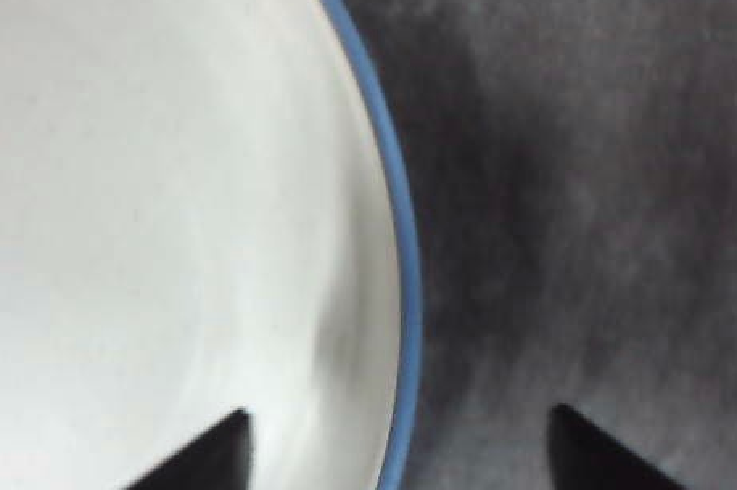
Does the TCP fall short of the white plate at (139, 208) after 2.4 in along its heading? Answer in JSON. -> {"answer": false}
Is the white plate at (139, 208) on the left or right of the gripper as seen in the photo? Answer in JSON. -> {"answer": "left"}
